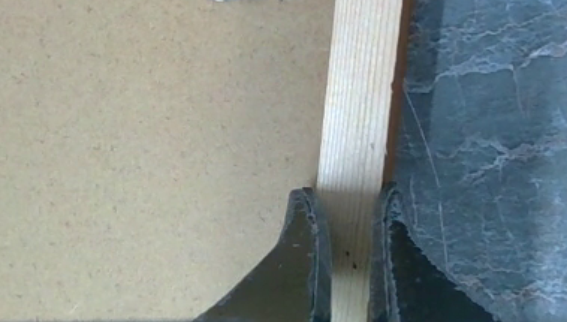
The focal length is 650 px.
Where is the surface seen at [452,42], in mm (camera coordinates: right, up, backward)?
(41, 29, -152)

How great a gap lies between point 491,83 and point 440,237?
40 millimetres

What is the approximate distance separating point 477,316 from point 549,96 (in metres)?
0.087

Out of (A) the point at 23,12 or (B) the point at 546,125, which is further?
(A) the point at 23,12

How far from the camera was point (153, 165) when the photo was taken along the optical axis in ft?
0.550

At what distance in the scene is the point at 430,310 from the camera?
0.080m

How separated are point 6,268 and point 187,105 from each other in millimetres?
66

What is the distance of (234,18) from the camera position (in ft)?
0.519

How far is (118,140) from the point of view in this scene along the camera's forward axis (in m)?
0.169

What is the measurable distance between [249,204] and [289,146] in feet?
0.059

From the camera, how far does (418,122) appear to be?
15.6 centimetres

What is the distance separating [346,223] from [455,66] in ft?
0.186

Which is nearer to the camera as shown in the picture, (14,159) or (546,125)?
(546,125)

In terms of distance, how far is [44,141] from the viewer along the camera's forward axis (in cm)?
17.3

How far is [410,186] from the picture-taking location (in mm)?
159

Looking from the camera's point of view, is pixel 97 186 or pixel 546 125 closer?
pixel 546 125

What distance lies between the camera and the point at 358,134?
141 mm

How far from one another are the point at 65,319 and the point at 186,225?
46 millimetres

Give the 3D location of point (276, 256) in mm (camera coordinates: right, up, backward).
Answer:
(-1, -15, -102)

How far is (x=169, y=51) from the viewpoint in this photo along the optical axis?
16.3 cm

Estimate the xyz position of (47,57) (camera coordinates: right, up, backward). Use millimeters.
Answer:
(-58, 26, -169)
